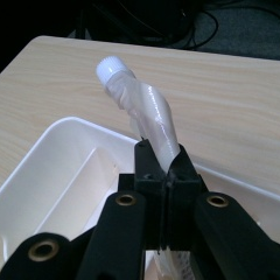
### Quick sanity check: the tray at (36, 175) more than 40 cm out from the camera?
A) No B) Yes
A

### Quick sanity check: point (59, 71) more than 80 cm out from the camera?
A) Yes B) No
B

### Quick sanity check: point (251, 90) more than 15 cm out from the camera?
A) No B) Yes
B

